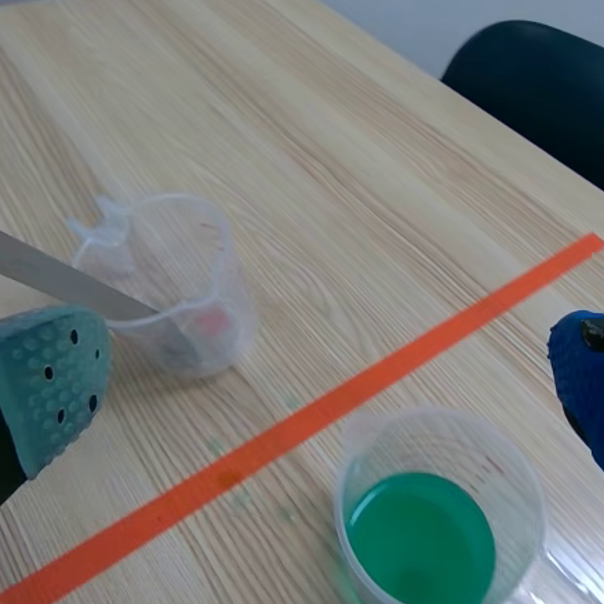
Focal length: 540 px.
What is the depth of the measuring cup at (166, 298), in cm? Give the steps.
Physical size ≈ 11.1 cm
Opposite edges: (137, 204), (190, 375)
Size in pixels = √((190 − 137)² + (375 − 204)²) = 179 px
Distance = focal length × physical size ÷ size in pixels = 540 × 11.1 ÷ 179 = 33.5 cm
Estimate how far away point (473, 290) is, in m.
0.431
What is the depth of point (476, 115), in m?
0.597
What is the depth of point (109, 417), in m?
0.329
